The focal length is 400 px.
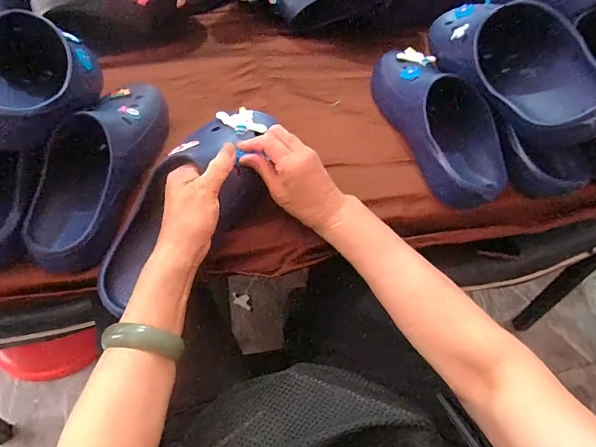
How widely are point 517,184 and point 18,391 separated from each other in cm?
107.3

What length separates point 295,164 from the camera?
0.402 meters

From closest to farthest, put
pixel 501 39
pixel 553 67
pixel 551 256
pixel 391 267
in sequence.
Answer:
pixel 391 267
pixel 553 67
pixel 501 39
pixel 551 256

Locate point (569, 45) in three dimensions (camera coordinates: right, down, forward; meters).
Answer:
(0.312, -0.206, 0.473)

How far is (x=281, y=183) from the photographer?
415mm

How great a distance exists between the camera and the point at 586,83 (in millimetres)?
454

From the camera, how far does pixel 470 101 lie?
1.749 ft

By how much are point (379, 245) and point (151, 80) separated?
0.415 metres

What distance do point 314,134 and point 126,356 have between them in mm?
360

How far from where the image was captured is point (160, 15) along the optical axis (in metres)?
0.667

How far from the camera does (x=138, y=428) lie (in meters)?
0.295

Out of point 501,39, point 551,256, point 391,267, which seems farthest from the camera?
point 551,256

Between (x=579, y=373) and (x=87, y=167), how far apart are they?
122.9 centimetres

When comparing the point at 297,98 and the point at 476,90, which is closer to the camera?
the point at 476,90

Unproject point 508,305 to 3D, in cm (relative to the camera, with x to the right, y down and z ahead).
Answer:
(56.5, 21.7, 112.8)

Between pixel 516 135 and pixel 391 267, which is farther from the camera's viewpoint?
pixel 516 135

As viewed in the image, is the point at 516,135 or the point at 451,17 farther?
the point at 451,17

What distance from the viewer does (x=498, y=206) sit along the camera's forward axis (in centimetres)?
52.4

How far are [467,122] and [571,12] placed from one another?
0.168m

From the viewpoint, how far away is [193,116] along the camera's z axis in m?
0.550

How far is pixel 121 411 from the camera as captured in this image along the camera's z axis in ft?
0.946

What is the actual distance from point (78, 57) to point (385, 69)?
0.412m

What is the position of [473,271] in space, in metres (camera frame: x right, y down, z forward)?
(0.404, 0.109, 0.957)
